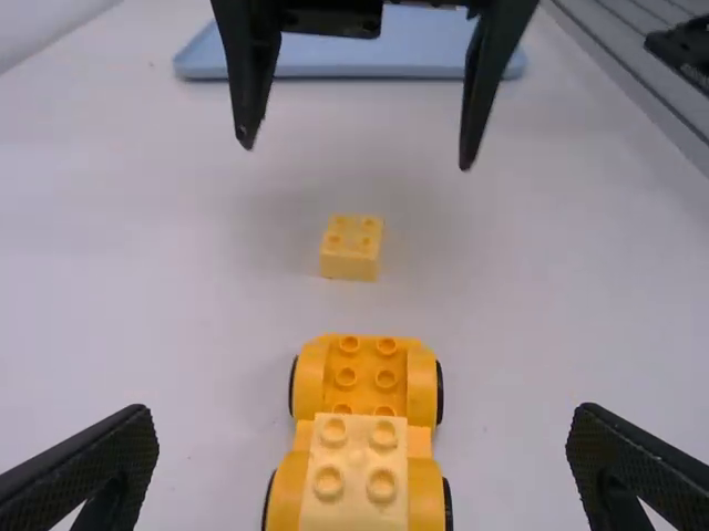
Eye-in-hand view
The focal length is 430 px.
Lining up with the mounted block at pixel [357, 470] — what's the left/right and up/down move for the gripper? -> left by 0.1in / down by 1.7in
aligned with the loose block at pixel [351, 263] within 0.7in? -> no
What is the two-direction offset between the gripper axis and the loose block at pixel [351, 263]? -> left by 0.3in / down by 1.2in
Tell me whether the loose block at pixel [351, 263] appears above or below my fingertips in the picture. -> above
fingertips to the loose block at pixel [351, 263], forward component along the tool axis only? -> 5.8in
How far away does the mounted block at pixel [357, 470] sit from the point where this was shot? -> 5.4in
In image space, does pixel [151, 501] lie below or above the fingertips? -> below
